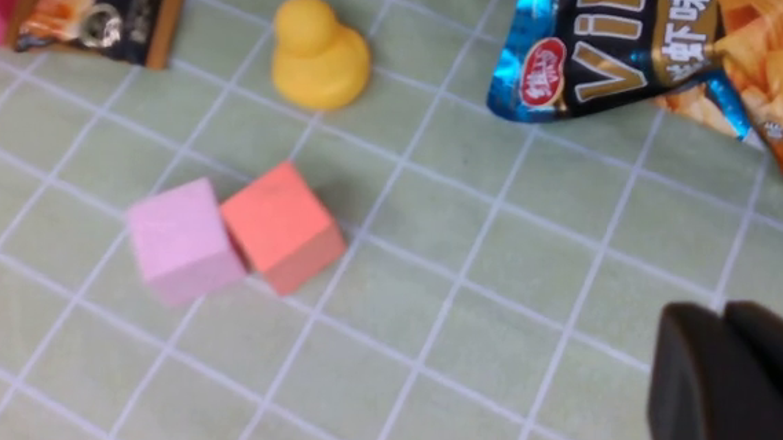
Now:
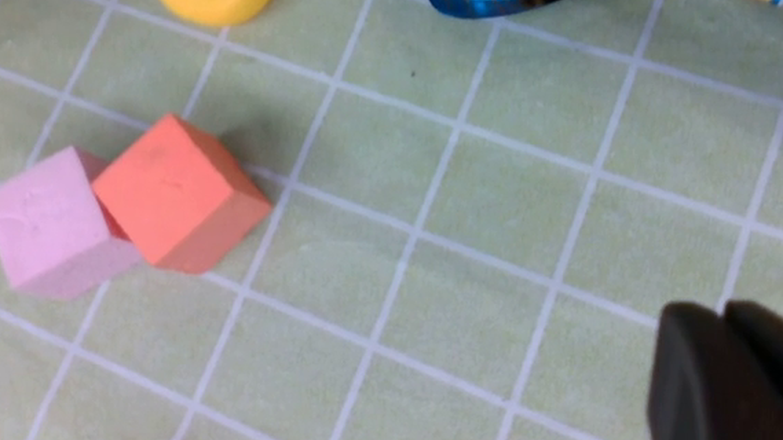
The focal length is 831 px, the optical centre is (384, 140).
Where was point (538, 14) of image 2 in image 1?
[565, 127]
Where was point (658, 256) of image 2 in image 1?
[649, 316]
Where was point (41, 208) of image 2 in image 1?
[176, 221]
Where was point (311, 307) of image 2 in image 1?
[370, 331]
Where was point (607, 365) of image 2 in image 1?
[606, 396]
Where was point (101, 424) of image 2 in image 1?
[186, 410]
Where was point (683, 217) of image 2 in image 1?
[668, 289]
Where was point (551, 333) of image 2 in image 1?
[562, 368]
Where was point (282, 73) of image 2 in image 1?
[361, 151]
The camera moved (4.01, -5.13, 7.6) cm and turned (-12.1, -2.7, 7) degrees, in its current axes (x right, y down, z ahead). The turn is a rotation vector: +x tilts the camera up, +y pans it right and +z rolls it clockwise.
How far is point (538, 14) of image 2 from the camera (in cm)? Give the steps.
Same point in image 1: (565, 127)
Lens distortion: small
With the camera's turn undone = (565, 127) rotated by (12.1, 2.7, -7) degrees = (598, -78)
Shift in y = -78 - 14 = -92 px
Pixels from centre = -78 - 140 = -218 px
Depth = (focal length × move down - pixels from centre × move ahead) / shift = (831 × (-5.13) - (-218) × 7.6) / (-92) = (-4263.03 - (-1656.8)) / (-92) = -2606.23 / (-92) = 28.3 cm
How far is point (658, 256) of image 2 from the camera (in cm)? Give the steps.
Same point in image 1: (649, 316)
Lens distortion: small
With the camera's turn undone = (649, 316) rotated by (12.1, 2.7, -7) degrees = (697, 104)
Shift in y = 104 - 256 = -152 px
Pixels from centre = 104 - 140 = -36 px
Depth = (focal length × move down - pixels from centre × move ahead) / shift = (831 × (-5.13) - (-36) × 7.6) / (-152) = (-4263.03 - (-273.6)) / (-152) = -3989.43 / (-152) = 26.2 cm
